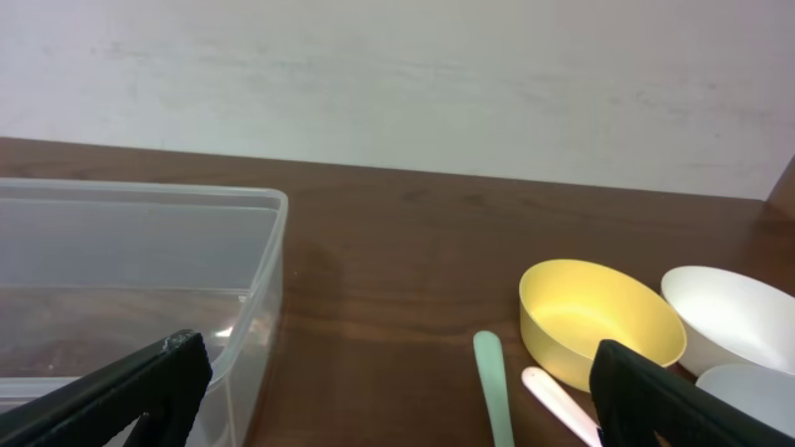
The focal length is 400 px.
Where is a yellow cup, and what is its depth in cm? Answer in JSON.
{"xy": [586, 304], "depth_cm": 36.0}
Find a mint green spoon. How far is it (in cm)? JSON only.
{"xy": [487, 343], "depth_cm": 32.1}
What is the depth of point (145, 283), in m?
0.346
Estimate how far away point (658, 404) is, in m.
0.071
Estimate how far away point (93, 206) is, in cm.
30.8
